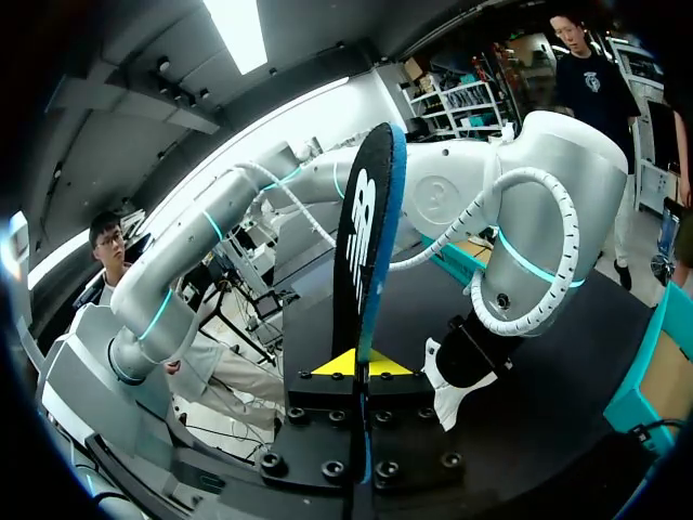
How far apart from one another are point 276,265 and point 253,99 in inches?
159.11

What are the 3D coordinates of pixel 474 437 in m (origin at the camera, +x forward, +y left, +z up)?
(0.314, -0.218, -0.335)

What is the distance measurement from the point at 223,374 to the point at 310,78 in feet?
16.340

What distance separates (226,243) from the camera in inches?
70.59

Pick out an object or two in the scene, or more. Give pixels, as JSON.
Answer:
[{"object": "black insole", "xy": [363, 239]}]

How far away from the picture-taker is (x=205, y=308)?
171.5 centimetres

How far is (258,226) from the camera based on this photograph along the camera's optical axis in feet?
13.241

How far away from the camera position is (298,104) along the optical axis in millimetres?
3565

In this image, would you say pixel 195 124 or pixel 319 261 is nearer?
pixel 319 261

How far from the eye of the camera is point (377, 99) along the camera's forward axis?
12.723ft

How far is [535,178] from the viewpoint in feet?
0.375

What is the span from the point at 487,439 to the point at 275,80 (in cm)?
534.1

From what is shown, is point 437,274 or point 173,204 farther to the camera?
point 173,204

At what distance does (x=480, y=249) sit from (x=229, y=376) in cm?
127.8

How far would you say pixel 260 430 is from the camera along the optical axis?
1.281m

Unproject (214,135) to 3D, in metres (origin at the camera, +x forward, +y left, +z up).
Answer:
(3.299, 3.000, 2.633)

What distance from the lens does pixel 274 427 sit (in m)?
1.105
